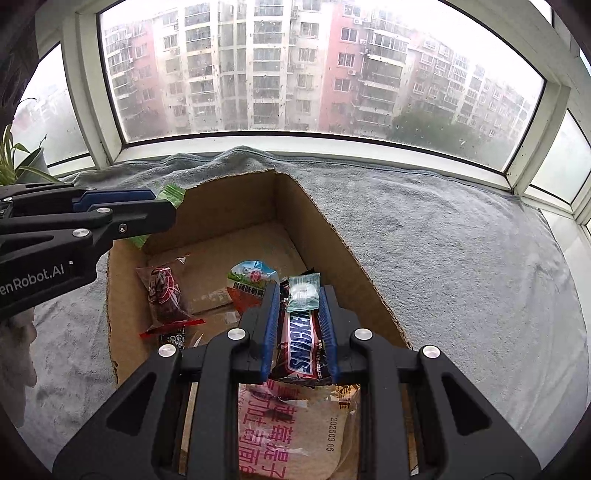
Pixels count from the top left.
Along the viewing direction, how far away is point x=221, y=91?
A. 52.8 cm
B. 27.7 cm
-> B
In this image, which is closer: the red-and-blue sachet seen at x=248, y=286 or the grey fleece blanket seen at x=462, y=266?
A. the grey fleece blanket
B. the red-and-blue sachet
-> B
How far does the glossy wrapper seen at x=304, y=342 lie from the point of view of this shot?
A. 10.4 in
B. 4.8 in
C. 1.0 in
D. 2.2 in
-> B
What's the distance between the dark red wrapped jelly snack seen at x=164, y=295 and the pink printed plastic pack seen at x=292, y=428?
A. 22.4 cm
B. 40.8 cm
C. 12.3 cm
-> C
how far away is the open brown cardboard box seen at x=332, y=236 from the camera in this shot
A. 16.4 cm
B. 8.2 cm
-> A
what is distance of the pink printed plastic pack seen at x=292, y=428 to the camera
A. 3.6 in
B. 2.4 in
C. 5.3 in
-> A
